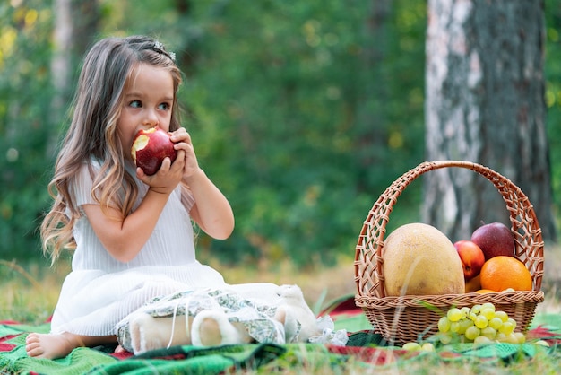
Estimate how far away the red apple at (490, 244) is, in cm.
292.6
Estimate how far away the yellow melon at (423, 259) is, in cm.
255.9
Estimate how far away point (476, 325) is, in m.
2.447
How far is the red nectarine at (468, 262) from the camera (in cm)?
284.0
